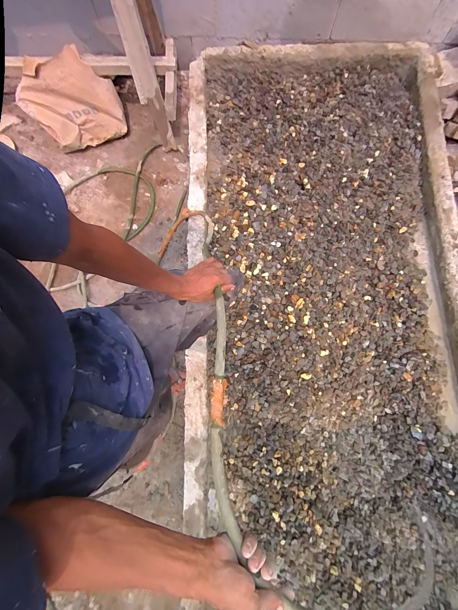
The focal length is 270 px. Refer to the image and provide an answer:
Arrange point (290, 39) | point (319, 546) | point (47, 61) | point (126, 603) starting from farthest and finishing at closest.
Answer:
point (290, 39) → point (47, 61) → point (126, 603) → point (319, 546)

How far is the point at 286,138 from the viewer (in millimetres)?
1261

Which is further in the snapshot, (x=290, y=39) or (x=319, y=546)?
(x=290, y=39)

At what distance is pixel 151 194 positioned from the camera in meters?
1.401

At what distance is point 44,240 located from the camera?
0.293m

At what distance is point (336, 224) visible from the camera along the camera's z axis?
1185 mm

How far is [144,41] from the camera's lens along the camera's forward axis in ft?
3.384

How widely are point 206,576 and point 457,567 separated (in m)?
1.156

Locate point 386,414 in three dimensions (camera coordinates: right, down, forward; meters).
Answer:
(0.603, 0.421, 1.026)

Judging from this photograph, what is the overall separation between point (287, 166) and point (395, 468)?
4.326 feet

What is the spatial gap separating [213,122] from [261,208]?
0.512 metres

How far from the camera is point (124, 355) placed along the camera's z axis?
0.518 meters

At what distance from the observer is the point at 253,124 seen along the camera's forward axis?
1.277 meters

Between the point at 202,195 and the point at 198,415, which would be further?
the point at 202,195

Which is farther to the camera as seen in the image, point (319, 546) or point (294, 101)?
point (294, 101)

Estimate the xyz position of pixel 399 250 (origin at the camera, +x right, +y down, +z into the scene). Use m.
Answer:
(0.740, -0.238, 1.162)

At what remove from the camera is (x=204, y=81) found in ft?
4.321

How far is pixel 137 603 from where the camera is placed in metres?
1.040

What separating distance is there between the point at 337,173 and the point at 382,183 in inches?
8.31

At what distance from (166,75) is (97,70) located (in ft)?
1.014

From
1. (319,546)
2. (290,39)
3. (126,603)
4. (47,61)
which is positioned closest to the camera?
(319,546)

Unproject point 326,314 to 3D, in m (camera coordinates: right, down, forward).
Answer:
(0.397, 0.038, 1.096)

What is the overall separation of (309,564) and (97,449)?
0.944 meters
